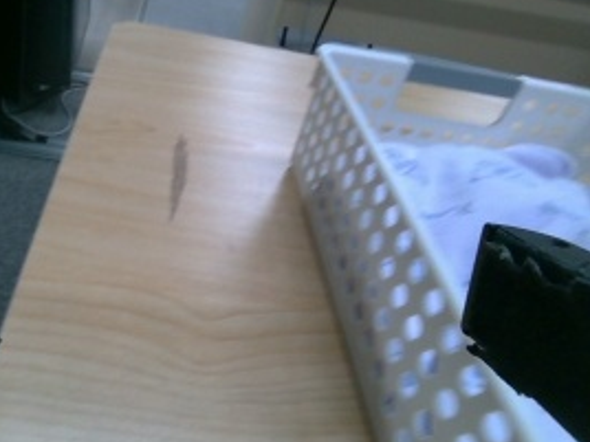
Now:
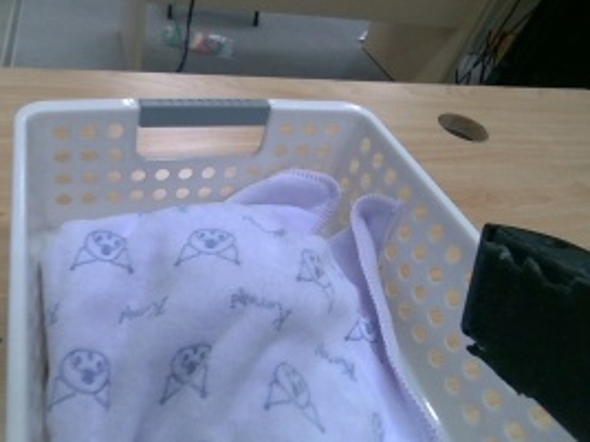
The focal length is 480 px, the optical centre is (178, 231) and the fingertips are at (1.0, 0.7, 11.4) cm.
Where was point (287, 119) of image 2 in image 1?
[533, 97]
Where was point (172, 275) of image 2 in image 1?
[470, 188]
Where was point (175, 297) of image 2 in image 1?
[479, 202]
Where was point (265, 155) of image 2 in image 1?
[501, 127]
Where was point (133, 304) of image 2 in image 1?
[428, 209]
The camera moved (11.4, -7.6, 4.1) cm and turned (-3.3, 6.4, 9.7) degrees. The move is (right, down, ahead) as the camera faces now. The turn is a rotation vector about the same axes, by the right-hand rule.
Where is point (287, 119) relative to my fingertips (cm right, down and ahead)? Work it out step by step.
Match in image 1: (533, 97)
Lens distortion: small
Without the rotation = (533, 97) rotated by (3.3, -6.4, -9.7) degrees = (435, 26)
Disparity in x = 435 - 287 = 148 px
Pixels from centre = 435 - 178 = 257 px
Depth = (focal length * move right - pixels from centre * move ahead) / disparity = (480 * 11.4 - 257 * 4.1) / 148 = (5472 - 1053.7) / 148 = 4418.3 / 148 = 29.9 cm
Right of the camera = (x - centre x) * depth / focal length = (287 - 178) * 29.9 / 480 = 6.8 cm
Down from the camera = (y - centre y) * depth / focal length = (119 - 231) * 29.9 / 480 = -7.0 cm
From the fingertips = (right, down, depth) - fingertips = (6.8, -7.0, 29.9) - (1.0, 0.7, 11.4) = (5.8, -7.7, 18.5) cm
Between the fingers? no
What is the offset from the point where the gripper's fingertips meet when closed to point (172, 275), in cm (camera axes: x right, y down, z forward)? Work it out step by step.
Match in image 1: (470, 188)
Lens distortion: small
Without the rotation = (470, 188) rotated by (3.3, -6.4, -9.7) degrees = (391, 121)
Disparity in x = 391 - 172 = 219 px
Pixels from centre = 391 - 178 = 213 px
Depth = (focal length * move right - pixels from centre * move ahead) / disparity = (480 * 11.4 - 213 * 4.1) / 219 = (5472 - 873.3) / 219 = 4598.7 / 219 = 21.0 cm
Right of the camera = (x - centre x) * depth / focal length = (172 - 178) * 21.0 / 480 = -0.3 cm
Down from the camera = (y - centre y) * depth / focal length = (275 - 231) * 21.0 / 480 = 1.9 cm
From the fingertips = (right, down, depth) - fingertips = (-0.3, 1.9, 21.0) - (1.0, 0.7, 11.4) = (-1.3, 1.2, 9.6) cm
Between the fingers? no
